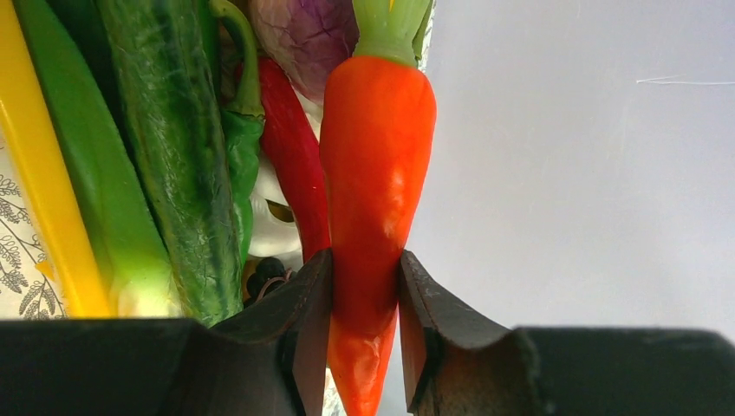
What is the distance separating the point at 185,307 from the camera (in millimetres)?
166

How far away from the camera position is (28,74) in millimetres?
111

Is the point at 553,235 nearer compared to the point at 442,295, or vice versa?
the point at 442,295

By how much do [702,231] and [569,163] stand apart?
151 mm

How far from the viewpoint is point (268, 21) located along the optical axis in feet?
0.527

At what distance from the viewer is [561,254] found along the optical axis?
1.589ft

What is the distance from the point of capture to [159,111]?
0.378ft

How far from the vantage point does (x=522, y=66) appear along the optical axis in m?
0.437

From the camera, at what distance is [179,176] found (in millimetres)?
127

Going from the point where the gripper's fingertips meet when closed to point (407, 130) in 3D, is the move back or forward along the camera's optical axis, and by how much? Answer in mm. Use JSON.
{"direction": "back", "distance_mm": 30}

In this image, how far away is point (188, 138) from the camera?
0.123 meters

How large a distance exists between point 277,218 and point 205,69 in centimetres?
12.4

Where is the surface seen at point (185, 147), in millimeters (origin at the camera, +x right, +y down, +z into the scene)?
(-61, -21, 123)

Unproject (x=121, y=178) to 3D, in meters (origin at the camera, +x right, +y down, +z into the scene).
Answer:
(-0.087, -0.012, 0.129)

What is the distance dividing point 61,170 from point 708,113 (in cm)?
50.7

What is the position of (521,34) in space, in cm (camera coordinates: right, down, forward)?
(17.5, -20.5, 42.6)

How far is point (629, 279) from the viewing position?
1.476 ft

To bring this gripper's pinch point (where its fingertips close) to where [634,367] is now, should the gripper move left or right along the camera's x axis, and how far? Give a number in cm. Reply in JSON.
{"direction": "right", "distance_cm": 2.5}

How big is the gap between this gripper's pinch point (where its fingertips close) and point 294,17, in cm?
10.3

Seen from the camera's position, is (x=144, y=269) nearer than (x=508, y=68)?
Yes

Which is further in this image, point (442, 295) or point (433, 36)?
point (433, 36)

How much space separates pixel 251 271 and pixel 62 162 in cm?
12.5

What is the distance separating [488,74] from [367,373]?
1.381 feet

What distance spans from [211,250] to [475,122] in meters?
0.416

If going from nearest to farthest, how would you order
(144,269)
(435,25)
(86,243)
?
1. (86,243)
2. (144,269)
3. (435,25)

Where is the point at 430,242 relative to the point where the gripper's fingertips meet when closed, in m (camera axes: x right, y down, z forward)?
(0.098, 0.028, 0.436)

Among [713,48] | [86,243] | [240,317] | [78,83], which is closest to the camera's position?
[240,317]
